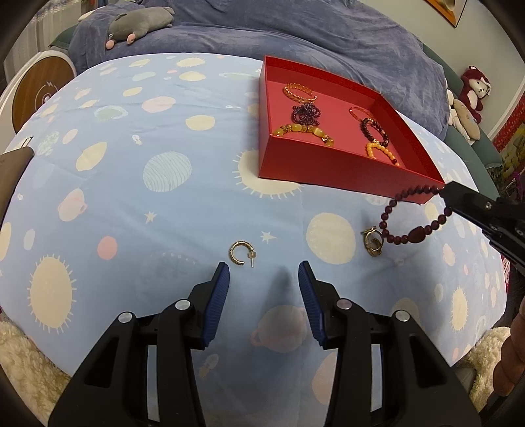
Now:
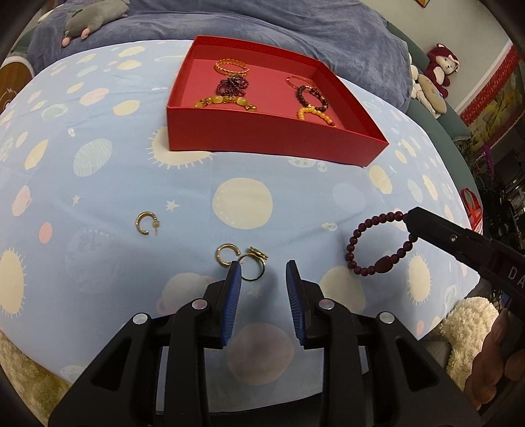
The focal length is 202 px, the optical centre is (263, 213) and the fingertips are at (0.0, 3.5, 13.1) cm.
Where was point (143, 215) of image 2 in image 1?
[237, 244]
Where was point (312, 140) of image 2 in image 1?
[382, 178]
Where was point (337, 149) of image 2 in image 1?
[405, 189]
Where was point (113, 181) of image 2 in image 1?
[198, 203]
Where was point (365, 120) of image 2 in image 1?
[425, 159]
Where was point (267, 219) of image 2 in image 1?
[352, 255]
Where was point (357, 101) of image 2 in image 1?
[416, 139]
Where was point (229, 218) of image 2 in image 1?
[322, 253]
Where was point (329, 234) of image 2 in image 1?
[398, 269]
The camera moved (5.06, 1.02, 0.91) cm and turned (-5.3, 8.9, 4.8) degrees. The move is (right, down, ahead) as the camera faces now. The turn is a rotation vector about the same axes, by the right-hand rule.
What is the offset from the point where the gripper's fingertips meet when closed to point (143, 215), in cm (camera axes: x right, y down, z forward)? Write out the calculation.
Match in image 1: (237, 244)
Lens distortion: too large to triangulate
Depth: about 13.3 cm
Right of the camera: about -9.0 cm
Down from the camera: about 0.1 cm
Offset = (right, down, depth) - fingertips = (-9.0, 0.1, 13.3) - (0.0, 3.5, 13.1) = (-9.0, -3.4, 0.2) cm
Is that point where the fingertips would close? no
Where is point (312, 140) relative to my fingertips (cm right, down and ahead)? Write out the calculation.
Match in image 1: (382, 178)
Lens distortion: too large to triangulate
Depth: about 18.5 cm
Right of the camera: about 4.9 cm
Down from the camera: about -7.2 cm
Offset = (right, down, depth) - fingertips = (4.9, -7.2, 18.5) - (0.0, 3.5, 13.1) = (4.9, -10.7, 5.4) cm
Is that point where the fingertips would close? no
